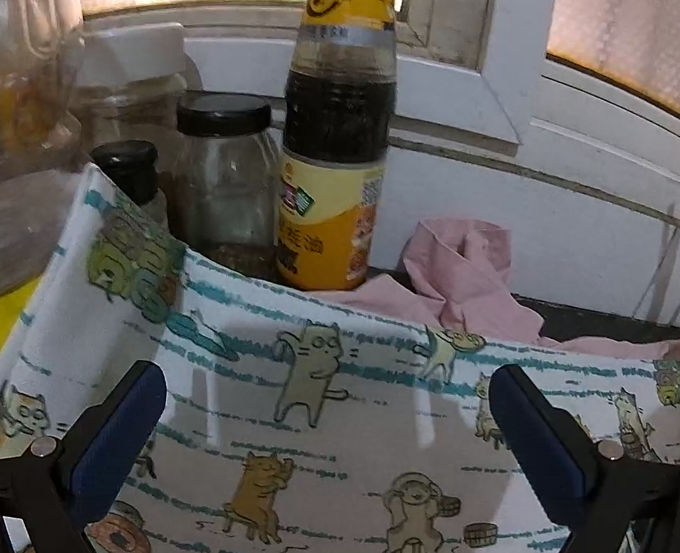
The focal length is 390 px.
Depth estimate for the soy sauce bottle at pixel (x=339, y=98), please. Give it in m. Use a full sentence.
Along the camera's viewing axis, the soy sauce bottle at pixel (x=339, y=98) is 0.167 metres out.
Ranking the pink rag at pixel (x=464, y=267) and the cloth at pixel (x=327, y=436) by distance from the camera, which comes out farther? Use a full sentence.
Given the pink rag at pixel (x=464, y=267) and the cloth at pixel (x=327, y=436), the farther one from the lens is the pink rag.
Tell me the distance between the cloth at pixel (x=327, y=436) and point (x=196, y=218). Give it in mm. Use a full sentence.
The real-world distance between the cloth at pixel (x=327, y=436) and point (x=196, y=218) is approximately 138 millimetres.
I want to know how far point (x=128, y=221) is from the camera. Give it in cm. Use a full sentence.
Relative to the camera, point (x=128, y=221) sits at a depth of 12.5 centimetres.
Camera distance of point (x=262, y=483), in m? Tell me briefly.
Point (x=262, y=483) has a depth from the camera of 0.145 metres.
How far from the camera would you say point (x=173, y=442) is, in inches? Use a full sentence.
Relative to the camera, point (x=173, y=442) sits at a depth of 5.9 inches.
